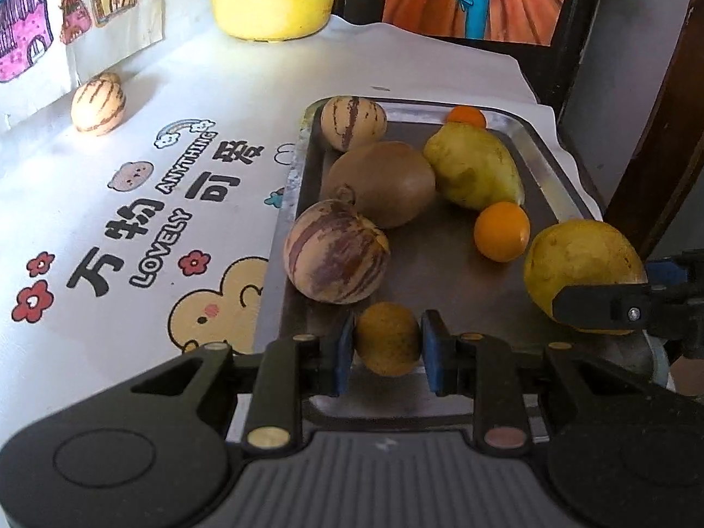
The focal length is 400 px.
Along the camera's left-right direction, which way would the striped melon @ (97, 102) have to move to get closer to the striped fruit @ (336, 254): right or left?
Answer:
right
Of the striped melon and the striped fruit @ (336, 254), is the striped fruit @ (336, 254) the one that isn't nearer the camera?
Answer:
no
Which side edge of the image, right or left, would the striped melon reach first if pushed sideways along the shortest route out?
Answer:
left
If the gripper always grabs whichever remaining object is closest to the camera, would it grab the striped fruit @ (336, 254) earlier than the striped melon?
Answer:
yes
